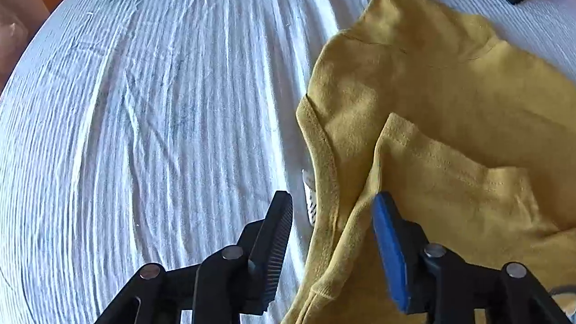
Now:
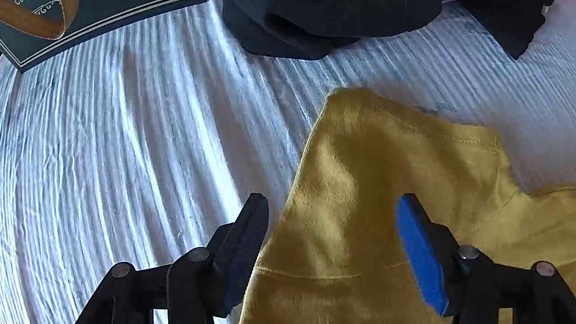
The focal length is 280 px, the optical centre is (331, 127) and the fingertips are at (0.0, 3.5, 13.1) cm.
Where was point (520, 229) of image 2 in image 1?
[504, 67]
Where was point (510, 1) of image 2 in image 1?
out of view
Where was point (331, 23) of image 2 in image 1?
out of view
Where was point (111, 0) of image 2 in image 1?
out of view
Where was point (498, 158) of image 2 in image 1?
[489, 32]
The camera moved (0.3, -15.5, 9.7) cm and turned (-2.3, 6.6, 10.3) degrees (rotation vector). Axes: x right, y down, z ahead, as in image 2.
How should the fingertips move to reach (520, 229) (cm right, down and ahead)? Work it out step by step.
In image 1: (504, 67)
Lens distortion: too large to triangulate
Depth by eye ≈ 13.8 cm
Right of the camera ≈ 11.9 cm
Down from the camera ≈ 6.4 cm
Offset = (right, down, depth) − fingertips = (11.9, 6.4, 13.8) − (0.0, 3.5, 13.1) = (11.9, 2.9, 0.7) cm
Would closing now pinch that exact spot? no
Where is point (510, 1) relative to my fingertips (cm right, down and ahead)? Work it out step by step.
In image 1: out of view, so can't triangulate
Depth by eye ≈ 20.2 cm
Right of the camera ≈ 16.6 cm
Down from the camera ≈ -11.8 cm
Offset = (right, down, depth) − fingertips = (16.6, -11.8, 20.2) − (0.0, 3.5, 13.1) = (16.6, -15.3, 7.1) cm
Would closing now pinch that exact spot? no
